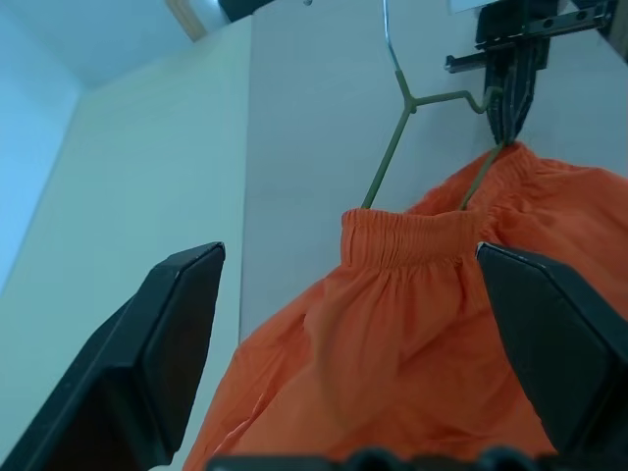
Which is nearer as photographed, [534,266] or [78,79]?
[534,266]

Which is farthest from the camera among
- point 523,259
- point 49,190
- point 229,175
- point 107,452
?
point 49,190

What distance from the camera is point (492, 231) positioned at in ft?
0.884

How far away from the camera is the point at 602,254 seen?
0.822 feet

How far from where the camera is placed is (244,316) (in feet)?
1.212

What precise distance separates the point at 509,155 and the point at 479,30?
103mm

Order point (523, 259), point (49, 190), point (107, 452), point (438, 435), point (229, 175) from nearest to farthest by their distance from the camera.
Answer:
point (107, 452) → point (523, 259) → point (438, 435) → point (229, 175) → point (49, 190)

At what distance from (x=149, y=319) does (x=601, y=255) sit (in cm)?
28.6

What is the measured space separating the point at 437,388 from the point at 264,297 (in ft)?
0.611

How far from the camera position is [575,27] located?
26.2 cm

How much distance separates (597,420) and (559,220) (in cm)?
24.5

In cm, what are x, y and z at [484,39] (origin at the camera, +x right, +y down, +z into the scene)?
(13.4, -15.2, 29.8)

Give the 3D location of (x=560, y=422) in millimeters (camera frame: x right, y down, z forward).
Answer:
(47, 36, 71)

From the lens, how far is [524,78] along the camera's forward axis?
0.937 feet

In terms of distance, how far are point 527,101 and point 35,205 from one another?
71.7 centimetres

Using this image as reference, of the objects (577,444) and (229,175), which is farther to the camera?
(229,175)

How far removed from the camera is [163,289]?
0.236ft

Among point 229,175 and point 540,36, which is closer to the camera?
point 540,36

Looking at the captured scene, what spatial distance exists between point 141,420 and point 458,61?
0.354m

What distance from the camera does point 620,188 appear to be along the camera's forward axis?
0.269 metres

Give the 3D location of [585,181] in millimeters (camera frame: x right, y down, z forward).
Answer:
(200, -39, 279)

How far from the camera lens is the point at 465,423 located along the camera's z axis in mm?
223

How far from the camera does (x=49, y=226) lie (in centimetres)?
61.3
